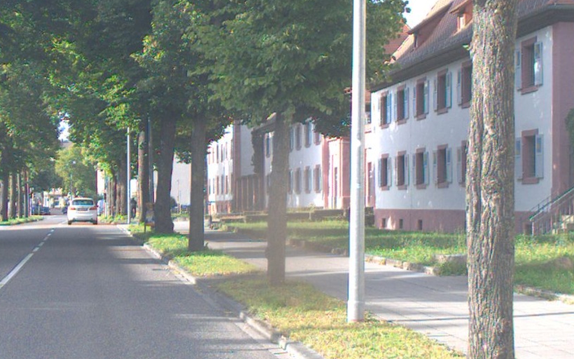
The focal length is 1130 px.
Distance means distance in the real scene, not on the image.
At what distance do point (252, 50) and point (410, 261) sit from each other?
22.1 ft

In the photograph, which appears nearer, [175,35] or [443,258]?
[443,258]

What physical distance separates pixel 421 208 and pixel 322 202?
2131cm

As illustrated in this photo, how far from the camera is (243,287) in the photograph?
57.8ft

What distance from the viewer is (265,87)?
17872 millimetres

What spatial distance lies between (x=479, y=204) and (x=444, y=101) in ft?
138

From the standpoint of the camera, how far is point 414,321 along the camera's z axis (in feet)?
43.3

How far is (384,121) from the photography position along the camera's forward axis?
58668 mm

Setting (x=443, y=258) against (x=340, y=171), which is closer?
(x=443, y=258)

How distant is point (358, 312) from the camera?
13.4m

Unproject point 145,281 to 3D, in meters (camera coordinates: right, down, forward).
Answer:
(-2.63, 1.80, 20.87)

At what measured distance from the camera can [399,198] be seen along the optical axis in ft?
183

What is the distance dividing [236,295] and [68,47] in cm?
3278

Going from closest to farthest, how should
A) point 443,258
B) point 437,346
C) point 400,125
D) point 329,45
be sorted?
point 437,346
point 329,45
point 443,258
point 400,125

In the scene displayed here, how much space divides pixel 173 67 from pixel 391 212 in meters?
30.0

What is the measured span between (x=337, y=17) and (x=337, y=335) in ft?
19.8

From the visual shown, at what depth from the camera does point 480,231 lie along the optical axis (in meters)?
8.17

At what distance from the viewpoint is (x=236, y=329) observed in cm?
1337

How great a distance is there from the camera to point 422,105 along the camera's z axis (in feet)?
173

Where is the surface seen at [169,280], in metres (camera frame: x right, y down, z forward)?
(-2.22, 1.83, 21.40)

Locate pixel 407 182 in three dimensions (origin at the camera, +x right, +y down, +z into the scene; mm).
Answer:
(5612, 141, 54380)

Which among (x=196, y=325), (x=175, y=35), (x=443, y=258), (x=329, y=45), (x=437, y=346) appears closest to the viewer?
(x=437, y=346)

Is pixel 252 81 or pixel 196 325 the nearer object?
pixel 196 325
